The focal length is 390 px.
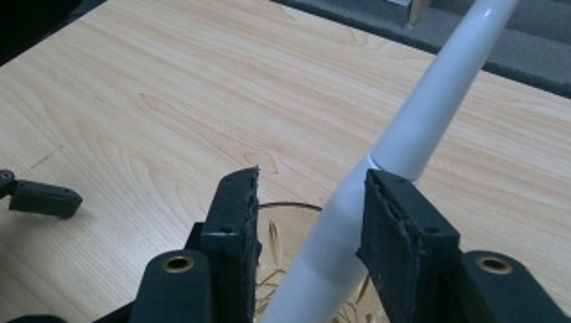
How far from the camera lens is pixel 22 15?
1244 millimetres

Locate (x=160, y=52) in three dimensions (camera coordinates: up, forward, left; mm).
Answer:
(106, 383, 122)

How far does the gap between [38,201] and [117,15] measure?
26.2cm

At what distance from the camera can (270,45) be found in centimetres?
38.1

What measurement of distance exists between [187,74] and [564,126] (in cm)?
31.3

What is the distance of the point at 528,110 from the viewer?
0.312 metres

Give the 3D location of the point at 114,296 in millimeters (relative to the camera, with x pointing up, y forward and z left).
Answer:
(-83, 234, 105)

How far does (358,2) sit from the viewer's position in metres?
1.409

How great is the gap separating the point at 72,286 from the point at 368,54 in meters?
0.302

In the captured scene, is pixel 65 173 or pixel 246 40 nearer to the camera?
pixel 65 173

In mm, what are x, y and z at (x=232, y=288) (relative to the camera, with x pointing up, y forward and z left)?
(-24, 73, 10)

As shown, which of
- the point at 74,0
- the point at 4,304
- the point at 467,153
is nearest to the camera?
the point at 4,304

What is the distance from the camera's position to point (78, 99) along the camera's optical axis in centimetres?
34.8

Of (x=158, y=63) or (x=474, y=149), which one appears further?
(x=158, y=63)

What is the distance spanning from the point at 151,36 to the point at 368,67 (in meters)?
0.221

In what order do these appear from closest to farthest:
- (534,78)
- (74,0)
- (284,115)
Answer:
(284,115), (534,78), (74,0)

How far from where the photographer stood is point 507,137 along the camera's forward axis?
296 millimetres

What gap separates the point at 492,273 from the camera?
0.064 m

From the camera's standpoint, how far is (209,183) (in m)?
0.282

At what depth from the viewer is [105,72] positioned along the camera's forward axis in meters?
0.370

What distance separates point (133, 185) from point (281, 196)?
0.360 feet

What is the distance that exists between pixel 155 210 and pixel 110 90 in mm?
146

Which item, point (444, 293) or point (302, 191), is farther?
point (302, 191)
